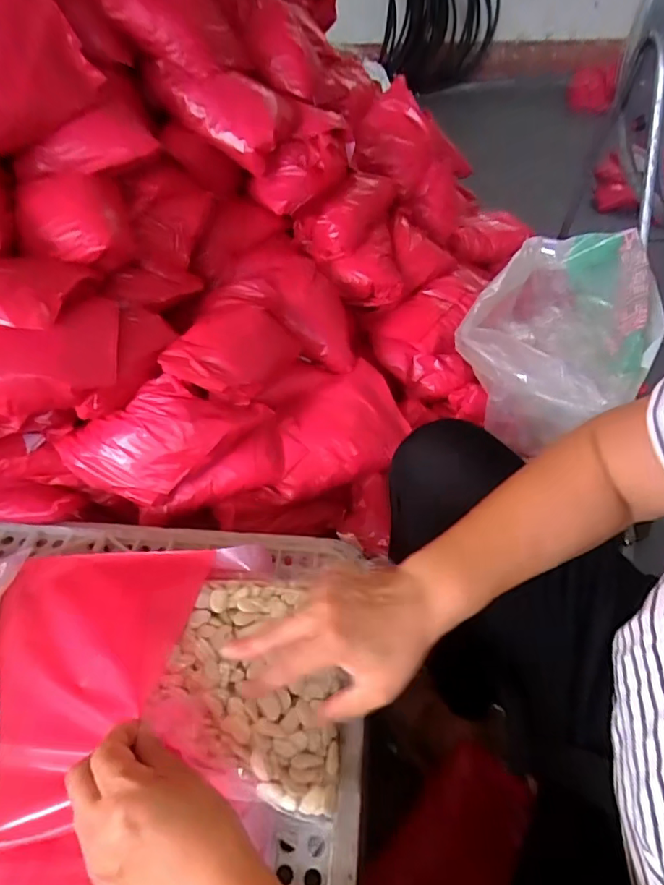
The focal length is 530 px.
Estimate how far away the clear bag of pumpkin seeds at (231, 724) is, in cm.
43.6
